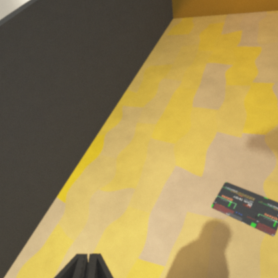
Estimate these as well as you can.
Measured against the claw, the card at (249,208) lies right.
Along the tool axis, the card at (249,208) sits beyond the tool tip by 0.259 m.
